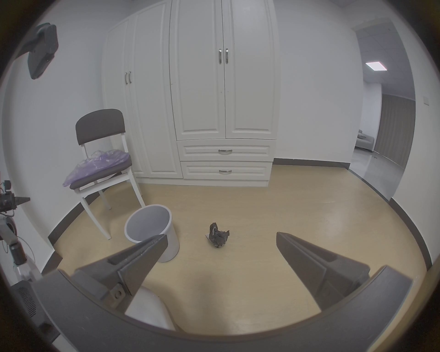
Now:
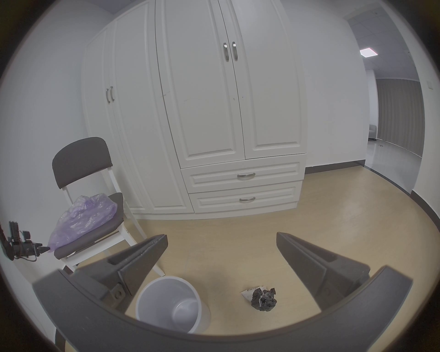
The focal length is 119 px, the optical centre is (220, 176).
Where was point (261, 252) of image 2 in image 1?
[229, 211]
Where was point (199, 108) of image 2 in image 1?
[195, 97]
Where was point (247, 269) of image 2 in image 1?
[215, 221]
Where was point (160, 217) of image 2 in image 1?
[155, 181]
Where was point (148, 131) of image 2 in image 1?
[156, 109]
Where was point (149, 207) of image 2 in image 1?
[148, 171]
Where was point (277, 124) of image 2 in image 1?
[252, 114]
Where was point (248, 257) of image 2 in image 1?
[218, 213]
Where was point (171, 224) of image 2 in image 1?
[163, 187]
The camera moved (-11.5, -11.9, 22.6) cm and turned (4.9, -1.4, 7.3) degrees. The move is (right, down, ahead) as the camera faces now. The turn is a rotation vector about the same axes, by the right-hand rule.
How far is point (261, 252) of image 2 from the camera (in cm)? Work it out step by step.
In image 1: (229, 211)
Lens distortion: too large to triangulate
Depth ~ 58.4 cm
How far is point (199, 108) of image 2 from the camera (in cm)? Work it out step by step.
In image 1: (195, 97)
Lens distortion: too large to triangulate
Depth ~ 57.3 cm
